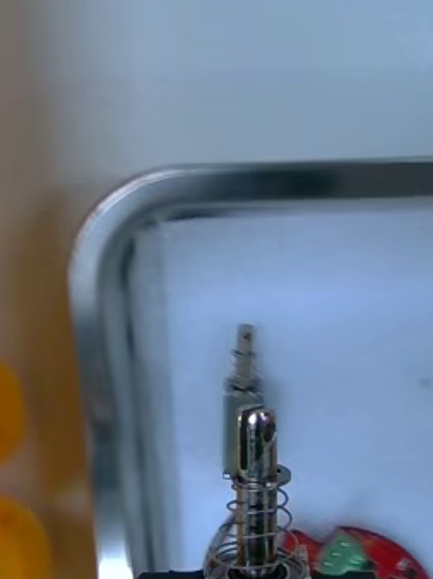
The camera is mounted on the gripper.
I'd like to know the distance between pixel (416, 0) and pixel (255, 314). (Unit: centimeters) 12.1 cm.
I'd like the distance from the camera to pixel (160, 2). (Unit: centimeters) 22.0 cm.
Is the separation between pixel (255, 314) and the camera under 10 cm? No.
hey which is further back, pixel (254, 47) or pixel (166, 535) Pixel (166, 535).
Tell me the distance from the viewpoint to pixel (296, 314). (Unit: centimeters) 24.5 cm.
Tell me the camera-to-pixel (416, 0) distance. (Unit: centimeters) 22.0 cm.
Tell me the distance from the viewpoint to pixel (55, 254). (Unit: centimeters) 24.2 cm.
